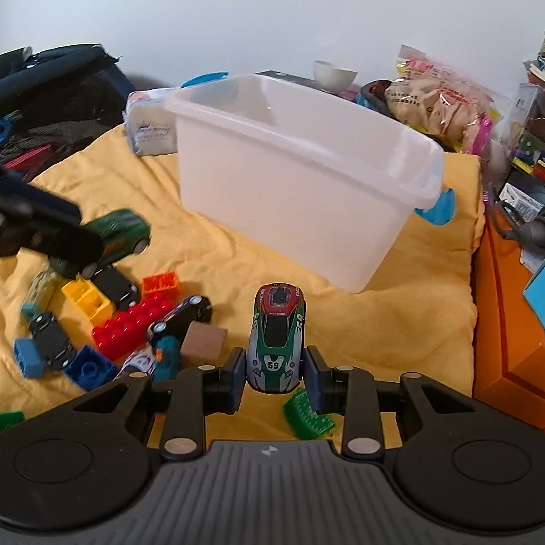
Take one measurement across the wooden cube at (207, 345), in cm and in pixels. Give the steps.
True span ≈ 2.9 cm
Endpoints: (184, 338), (222, 350)
Span in pixels = sqrt((222 - 184)^2 + (350 - 338)^2) = 40 px
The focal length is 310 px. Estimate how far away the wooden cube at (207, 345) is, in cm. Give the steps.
Distance = focal length * true span / span in pixels = 310 * 2.9 / 40 = 22.5 cm
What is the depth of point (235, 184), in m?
0.299
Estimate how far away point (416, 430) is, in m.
0.063
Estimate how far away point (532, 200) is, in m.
0.335
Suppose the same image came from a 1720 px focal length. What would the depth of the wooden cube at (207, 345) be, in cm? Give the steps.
Distance = focal length * true span / span in pixels = 1720 * 2.9 / 40 = 124.7 cm
